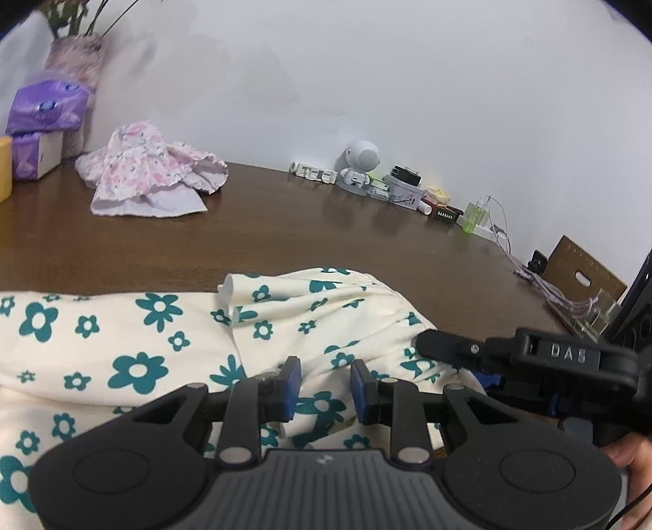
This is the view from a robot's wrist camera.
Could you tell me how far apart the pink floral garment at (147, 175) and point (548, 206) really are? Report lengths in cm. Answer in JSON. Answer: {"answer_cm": 167.8}
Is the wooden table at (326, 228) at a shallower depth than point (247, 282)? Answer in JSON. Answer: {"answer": false}
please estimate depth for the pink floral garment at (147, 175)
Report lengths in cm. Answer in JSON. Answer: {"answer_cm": 29.8}
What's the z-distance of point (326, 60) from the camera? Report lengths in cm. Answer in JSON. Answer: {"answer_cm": 54.2}
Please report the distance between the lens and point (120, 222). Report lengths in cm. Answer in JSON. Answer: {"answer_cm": 25.6}
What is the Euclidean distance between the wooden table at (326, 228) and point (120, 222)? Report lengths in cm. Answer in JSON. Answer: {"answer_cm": 27.3}
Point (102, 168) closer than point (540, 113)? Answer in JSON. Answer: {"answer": true}
